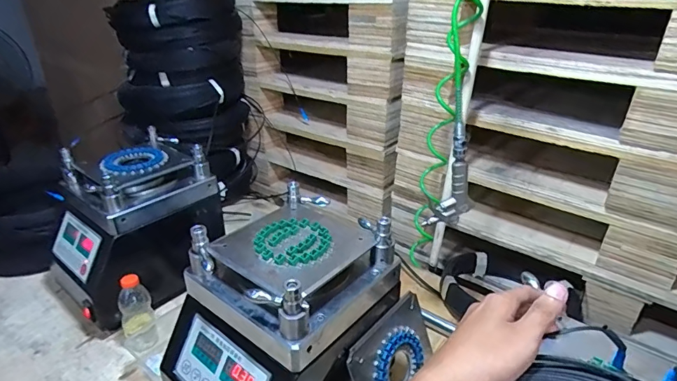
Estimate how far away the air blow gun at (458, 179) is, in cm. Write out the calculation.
Opposite edges: (461, 120), (425, 226)
Physical size ≈ 18.2 cm
Size in the image = √((461 - 425)² + (226 - 120)²) = 112 px
Focal length ≈ 420 px
Distance = focal length · physical size / size in the image = 420 · 18.2 / 112 = 68.2 cm
